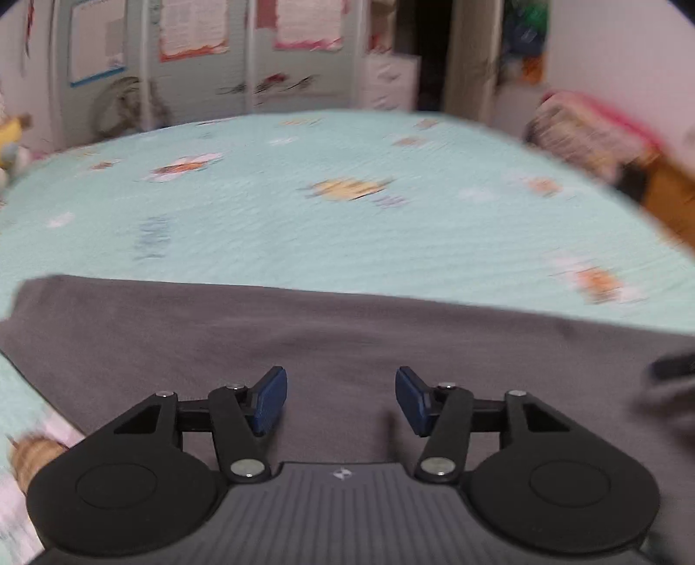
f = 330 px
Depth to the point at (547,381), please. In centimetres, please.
18 centimetres
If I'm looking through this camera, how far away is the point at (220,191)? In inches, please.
17 inches
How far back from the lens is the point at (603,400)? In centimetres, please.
17 centimetres
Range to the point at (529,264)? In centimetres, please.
32 centimetres
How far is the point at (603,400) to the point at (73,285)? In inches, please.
18 inches
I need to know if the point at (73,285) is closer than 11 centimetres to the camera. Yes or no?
no
